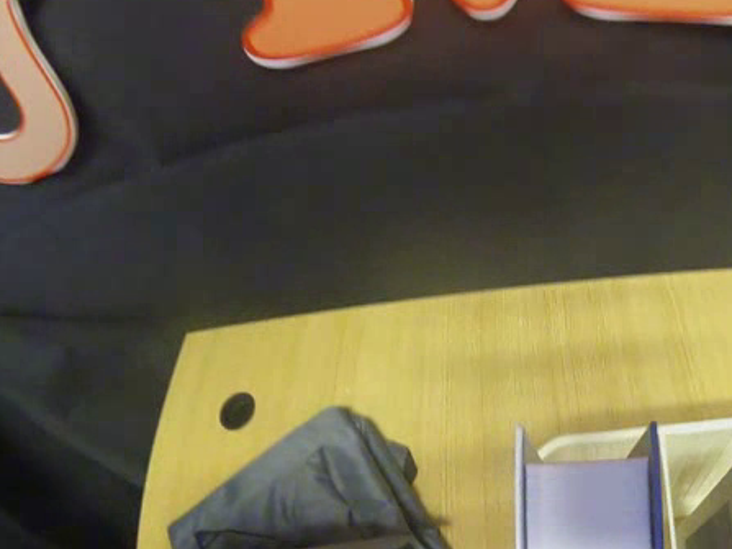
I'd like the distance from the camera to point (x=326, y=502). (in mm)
about 459 millimeters
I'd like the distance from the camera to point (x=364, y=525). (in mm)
about 423 millimeters
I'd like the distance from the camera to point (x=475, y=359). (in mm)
about 575 millimeters
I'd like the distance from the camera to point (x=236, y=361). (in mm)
about 706 millimeters
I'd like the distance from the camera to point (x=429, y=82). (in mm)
about 370 millimeters
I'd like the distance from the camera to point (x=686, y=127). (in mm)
about 356 millimeters
